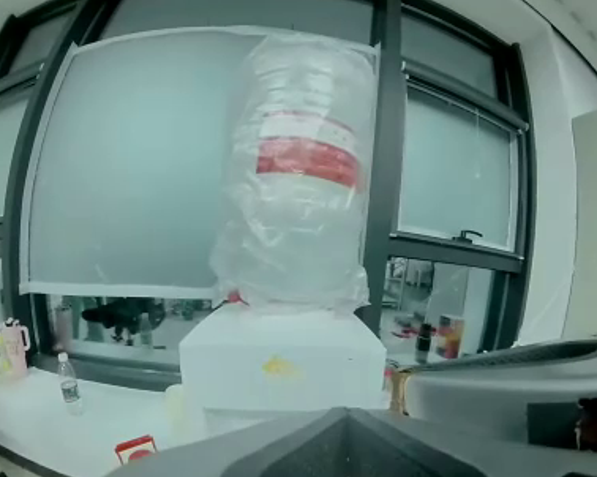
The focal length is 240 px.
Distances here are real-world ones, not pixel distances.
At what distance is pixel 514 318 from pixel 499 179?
0.798 m

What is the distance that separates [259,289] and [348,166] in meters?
0.237

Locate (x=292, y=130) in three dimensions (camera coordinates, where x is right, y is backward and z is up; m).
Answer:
(-0.011, -0.354, 0.160)

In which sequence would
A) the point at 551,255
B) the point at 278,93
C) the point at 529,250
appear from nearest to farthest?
the point at 278,93
the point at 551,255
the point at 529,250

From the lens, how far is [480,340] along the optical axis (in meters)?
1.115

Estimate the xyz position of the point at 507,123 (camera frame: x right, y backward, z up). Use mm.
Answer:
(1149, -1045, 744)

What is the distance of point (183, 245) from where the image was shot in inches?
36.37

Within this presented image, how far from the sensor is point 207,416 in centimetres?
29.1

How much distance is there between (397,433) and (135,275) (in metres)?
1.098

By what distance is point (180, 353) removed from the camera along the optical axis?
29.9 cm

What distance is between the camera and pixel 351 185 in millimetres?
379

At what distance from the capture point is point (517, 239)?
0.998 m

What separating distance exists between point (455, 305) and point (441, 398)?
170.5cm

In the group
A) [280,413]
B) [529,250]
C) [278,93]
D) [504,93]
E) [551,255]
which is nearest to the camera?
[280,413]

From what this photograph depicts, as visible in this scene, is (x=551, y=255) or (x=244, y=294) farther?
(x=551, y=255)

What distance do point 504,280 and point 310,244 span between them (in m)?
1.367

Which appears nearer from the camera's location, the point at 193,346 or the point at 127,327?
the point at 193,346

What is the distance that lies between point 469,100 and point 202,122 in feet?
4.112

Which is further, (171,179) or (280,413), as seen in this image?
(171,179)

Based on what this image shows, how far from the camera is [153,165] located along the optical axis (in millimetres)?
937

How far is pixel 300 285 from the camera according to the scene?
0.367 meters

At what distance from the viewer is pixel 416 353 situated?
1.234m

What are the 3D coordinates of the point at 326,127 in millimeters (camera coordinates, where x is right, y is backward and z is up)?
(37, -359, 170)
